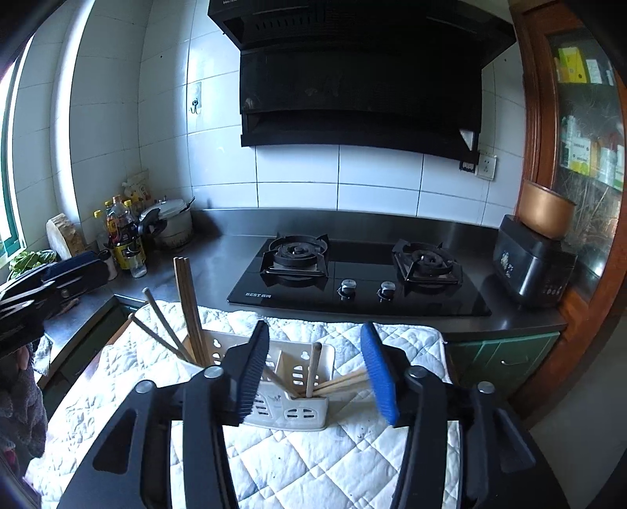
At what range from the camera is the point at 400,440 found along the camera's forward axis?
276 mm

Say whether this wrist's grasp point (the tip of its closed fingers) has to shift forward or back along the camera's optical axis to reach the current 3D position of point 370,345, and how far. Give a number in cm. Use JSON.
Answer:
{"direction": "back", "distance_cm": 2.7}

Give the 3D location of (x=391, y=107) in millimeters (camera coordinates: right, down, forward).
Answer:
(263, -531, 649)

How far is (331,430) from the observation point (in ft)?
0.993

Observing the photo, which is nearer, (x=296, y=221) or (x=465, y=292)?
(x=465, y=292)

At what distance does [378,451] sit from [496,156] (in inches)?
43.09

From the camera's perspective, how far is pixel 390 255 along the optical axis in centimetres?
85.3

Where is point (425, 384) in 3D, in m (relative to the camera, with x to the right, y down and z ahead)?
(0.039, 0.041, 0.071)

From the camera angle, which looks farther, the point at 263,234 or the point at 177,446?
the point at 263,234

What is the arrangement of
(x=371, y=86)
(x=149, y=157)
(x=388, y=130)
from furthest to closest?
1. (x=149, y=157)
2. (x=388, y=130)
3. (x=371, y=86)

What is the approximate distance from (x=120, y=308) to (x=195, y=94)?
35.83 inches

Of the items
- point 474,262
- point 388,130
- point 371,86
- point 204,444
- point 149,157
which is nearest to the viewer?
point 204,444

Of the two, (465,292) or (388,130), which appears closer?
(465,292)

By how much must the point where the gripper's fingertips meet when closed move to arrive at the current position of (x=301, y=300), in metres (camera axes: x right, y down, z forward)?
(-0.031, 0.050, 0.499)

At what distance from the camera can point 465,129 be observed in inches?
25.00

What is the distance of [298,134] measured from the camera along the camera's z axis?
0.760 m

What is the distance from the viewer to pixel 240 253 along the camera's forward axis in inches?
34.20

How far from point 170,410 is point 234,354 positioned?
3.6 centimetres

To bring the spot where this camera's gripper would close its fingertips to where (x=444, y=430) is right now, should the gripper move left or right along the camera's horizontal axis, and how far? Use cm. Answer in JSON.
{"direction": "right", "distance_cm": 3.6}

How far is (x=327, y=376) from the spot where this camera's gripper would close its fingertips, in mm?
203

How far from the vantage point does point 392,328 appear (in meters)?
0.499

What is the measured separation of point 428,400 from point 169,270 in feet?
2.888

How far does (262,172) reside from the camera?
909 millimetres

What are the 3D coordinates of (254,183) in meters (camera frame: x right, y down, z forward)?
(-0.239, -0.345, 0.935)

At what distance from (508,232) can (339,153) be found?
0.676 meters

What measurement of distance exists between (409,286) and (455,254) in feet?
1.207

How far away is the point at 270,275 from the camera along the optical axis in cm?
72.9
